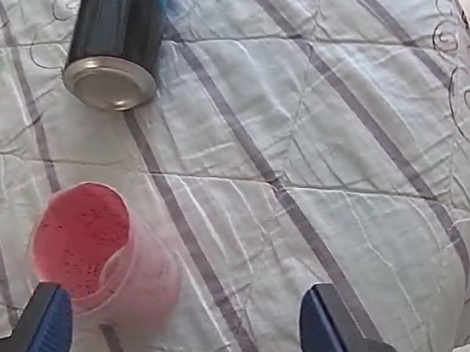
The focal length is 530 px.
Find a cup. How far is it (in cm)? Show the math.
Position in the image: (90, 244)
Opposite edges: (48, 201), (159, 324)
Size in pixels = sqrt((159 - 48)**2 + (324 - 201)**2) = 166 px
Physical size ~ 8.9 cm
Depth = focal length * physical size / size in pixels = 530 * 8.9 / 166 = 28.4 cm
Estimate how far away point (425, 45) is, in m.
0.306
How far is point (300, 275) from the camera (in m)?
0.268
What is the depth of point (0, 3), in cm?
48.6
